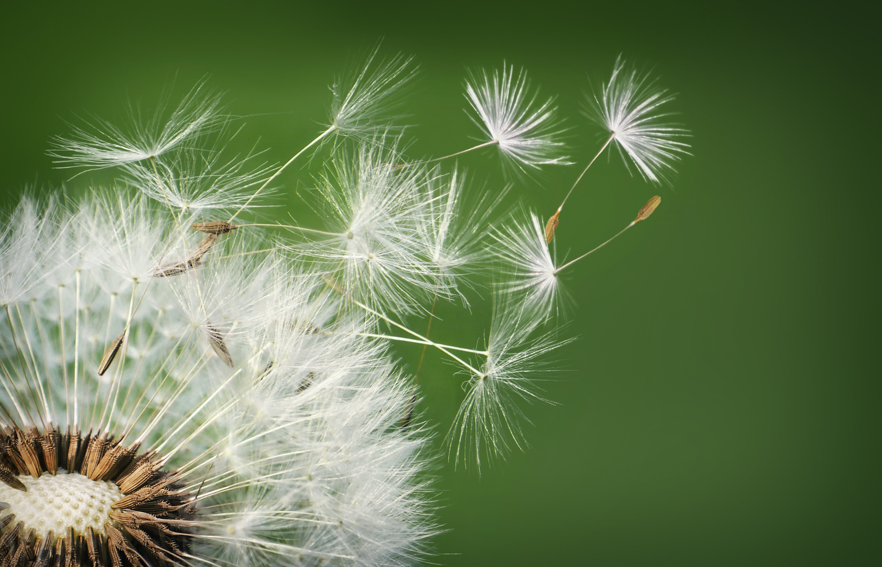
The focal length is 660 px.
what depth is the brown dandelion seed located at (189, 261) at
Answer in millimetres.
The brown dandelion seed located at (189, 261) sits about 38 millimetres away.

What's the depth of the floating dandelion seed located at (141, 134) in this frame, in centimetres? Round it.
The depth is 4 centimetres.

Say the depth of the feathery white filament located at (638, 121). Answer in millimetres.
The feathery white filament located at (638, 121) sits about 46 millimetres away.

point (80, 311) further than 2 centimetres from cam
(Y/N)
Y.

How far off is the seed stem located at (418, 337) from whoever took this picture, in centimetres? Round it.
That's 4 centimetres.

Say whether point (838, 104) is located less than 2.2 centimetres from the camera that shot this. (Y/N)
N.

